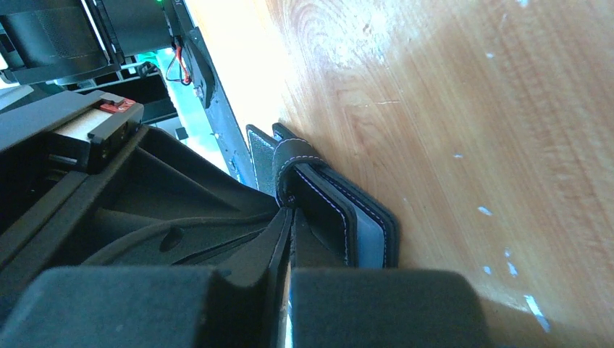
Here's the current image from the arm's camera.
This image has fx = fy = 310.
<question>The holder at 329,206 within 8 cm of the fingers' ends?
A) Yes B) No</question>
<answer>A</answer>
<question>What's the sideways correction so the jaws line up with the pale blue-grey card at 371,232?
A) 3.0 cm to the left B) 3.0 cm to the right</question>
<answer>B</answer>
